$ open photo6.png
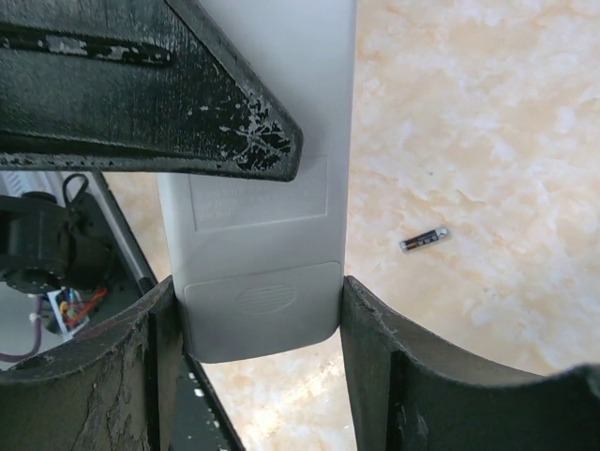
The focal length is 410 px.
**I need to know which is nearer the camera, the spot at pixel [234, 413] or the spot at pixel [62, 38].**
That's the spot at pixel [62, 38].

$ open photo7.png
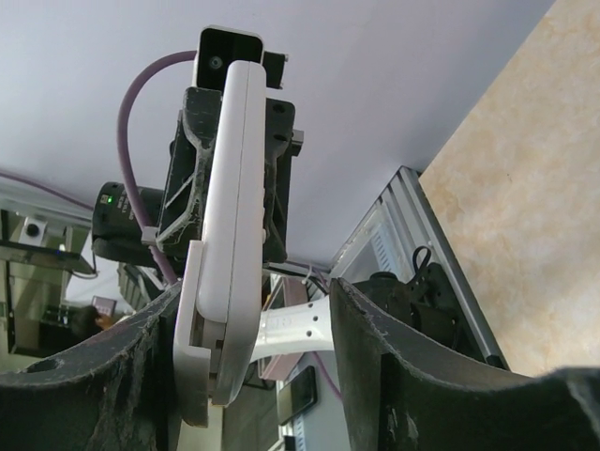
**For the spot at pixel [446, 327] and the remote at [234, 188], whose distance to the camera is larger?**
The spot at pixel [446, 327] is further.

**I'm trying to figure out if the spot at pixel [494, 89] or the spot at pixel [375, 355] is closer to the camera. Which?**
The nearer one is the spot at pixel [375, 355].

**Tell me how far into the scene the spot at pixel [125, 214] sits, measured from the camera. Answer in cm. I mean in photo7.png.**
28.3 cm from the camera.

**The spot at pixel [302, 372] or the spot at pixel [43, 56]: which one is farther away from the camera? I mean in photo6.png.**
the spot at pixel [302, 372]

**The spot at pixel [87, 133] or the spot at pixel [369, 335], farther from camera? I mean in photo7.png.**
The spot at pixel [87, 133] is the more distant one.

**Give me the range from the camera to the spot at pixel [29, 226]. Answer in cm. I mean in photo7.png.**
Depth: 68.8 cm.

